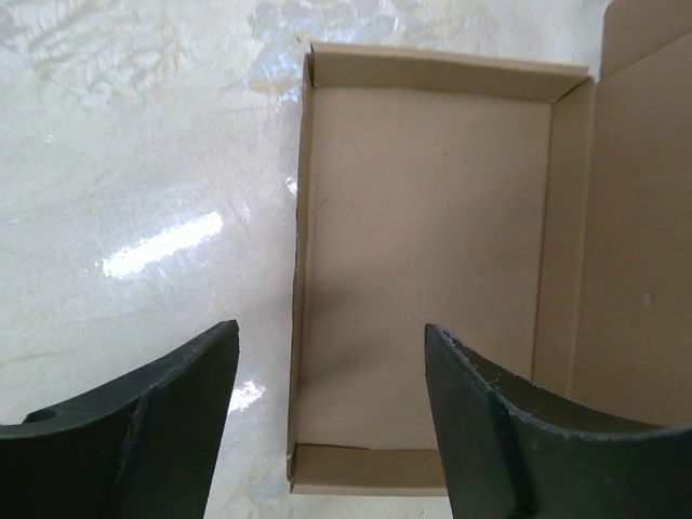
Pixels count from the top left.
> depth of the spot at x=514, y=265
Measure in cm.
It's roughly 22.6cm from the lens.
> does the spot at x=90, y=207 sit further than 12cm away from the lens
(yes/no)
Yes.
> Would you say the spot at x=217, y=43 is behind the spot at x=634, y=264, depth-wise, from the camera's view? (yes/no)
Yes.
